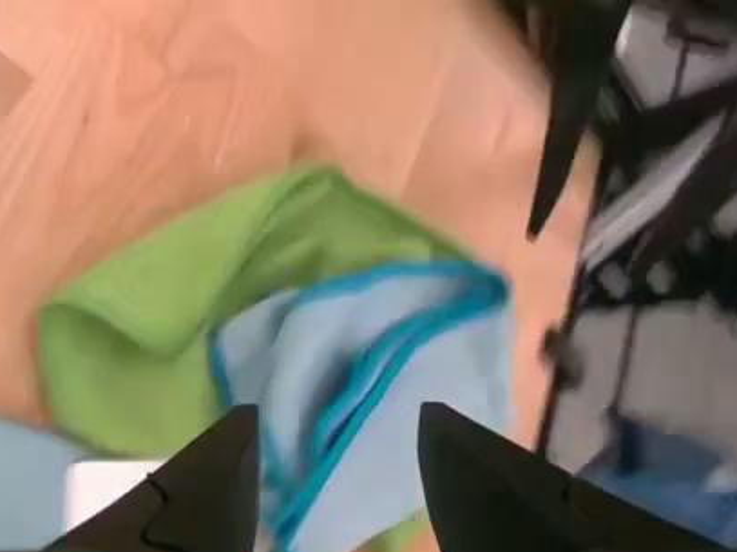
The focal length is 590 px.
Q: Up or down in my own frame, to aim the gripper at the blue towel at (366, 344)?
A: down
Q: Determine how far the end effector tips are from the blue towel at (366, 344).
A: 6.0 inches
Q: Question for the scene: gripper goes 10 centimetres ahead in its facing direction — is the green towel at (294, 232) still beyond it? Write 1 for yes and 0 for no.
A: 1
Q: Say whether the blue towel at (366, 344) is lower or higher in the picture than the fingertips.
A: higher
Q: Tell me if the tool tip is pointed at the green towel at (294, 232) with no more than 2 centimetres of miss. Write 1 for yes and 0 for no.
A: 1
